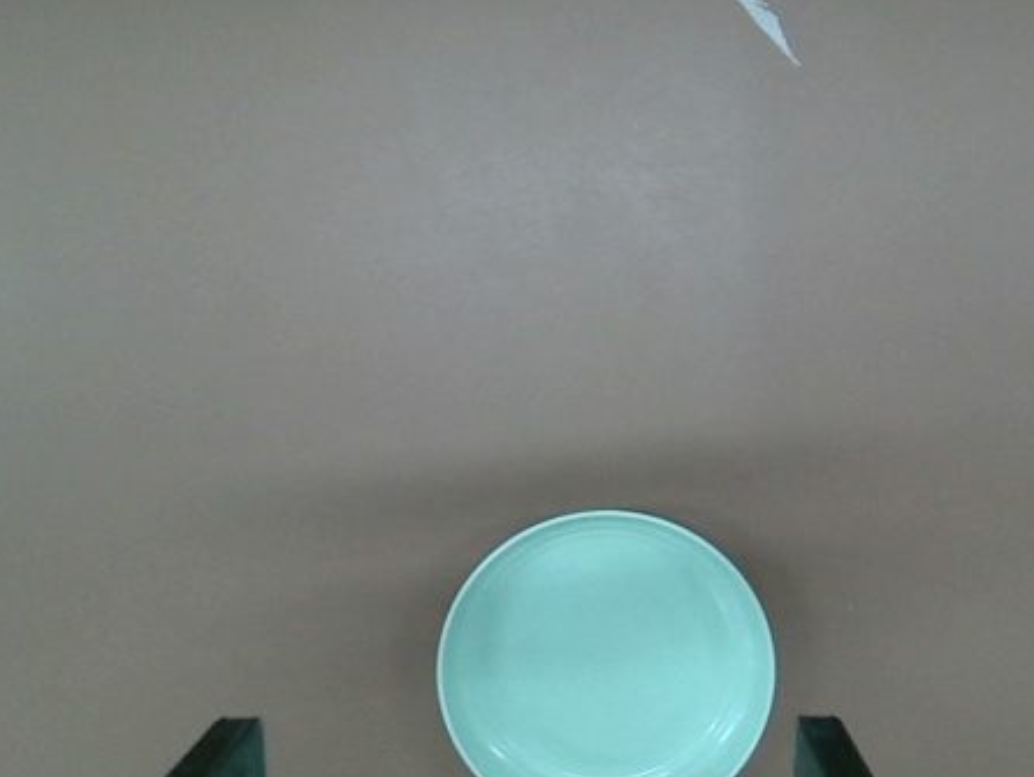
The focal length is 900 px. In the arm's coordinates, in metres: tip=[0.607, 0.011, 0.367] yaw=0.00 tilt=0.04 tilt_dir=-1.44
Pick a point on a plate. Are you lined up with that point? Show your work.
Plate: at (606, 652)
Spot straight below the gripper: (569, 425)
Error right in the image ≈ 0.019 m
Error up in the image ≈ -0.138 m
Image right, in the arm's axes = (cos(yaw), sin(yaw)) = (cos(0.00), sin(0.00)) = (1.000, 0.000)
Image up, in the arm's axes = (-sin(yaw), cos(yaw)) = (0.000, 1.000)
Move = error right × image right + error up × image up = 0.019 × (1.000, 0.000) + (-0.138) × (0.000, 1.000) = (0.019, -0.138) m
Target = tip + move = (0.607, 0.011) + (0.019, -0.138) = (0.626, -0.127) m
Length of the move = √(0.019² + (-0.138)²) = 0.139 m
Lined up (within 0.02 m)? 0.139 ≥ 0.02, so no
